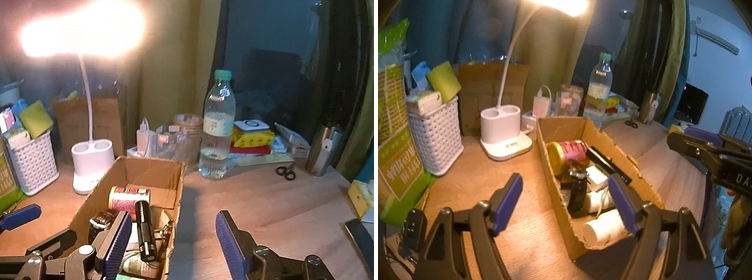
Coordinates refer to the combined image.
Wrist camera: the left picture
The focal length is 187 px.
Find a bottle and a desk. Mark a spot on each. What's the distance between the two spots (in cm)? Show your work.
Bottle: at (217, 125), depth ≈ 34.4 cm
Desk: at (282, 209), depth ≈ 32.9 cm
Difference in the image plane ≈ 21.9 cm
Depth difference = 34.4 − 32.9 = 1.5 cm
Straight-line distance = √(difference in the image plane² + depth difference²) = √(21.9² + 1.5²) = 22.0 cm
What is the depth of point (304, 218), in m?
0.30
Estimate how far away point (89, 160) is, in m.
0.35
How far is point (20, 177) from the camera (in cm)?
28.5
